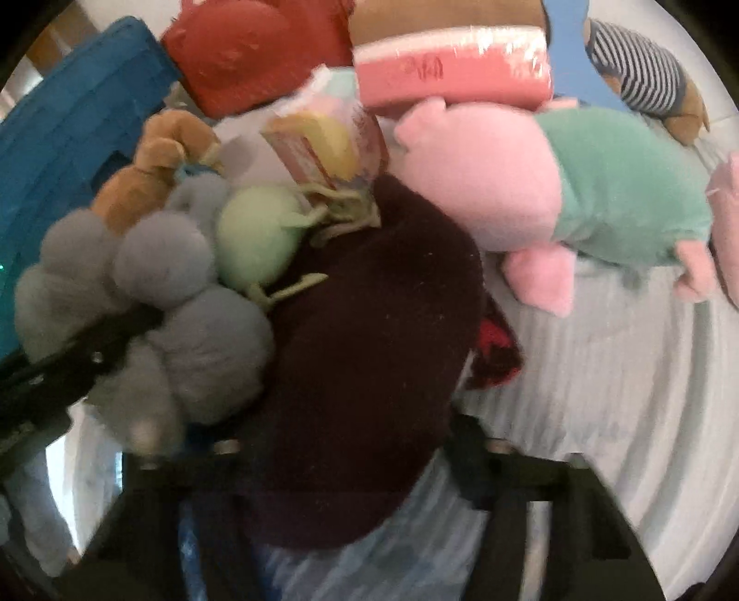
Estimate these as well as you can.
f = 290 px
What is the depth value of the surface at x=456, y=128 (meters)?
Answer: The surface at x=456, y=128 lies at roughly 0.098 m from the camera.
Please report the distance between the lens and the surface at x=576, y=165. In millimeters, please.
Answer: The surface at x=576, y=165 appears at a camera distance of 78 mm.
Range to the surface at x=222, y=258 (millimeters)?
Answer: The range from the camera to the surface at x=222, y=258 is 128 mm.
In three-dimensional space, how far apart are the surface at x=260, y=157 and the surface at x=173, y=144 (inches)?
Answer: The segment joining the surface at x=260, y=157 and the surface at x=173, y=144 has a length of 4.1 in.
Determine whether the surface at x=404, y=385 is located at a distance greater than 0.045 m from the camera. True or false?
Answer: True
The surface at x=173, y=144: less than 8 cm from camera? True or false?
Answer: False
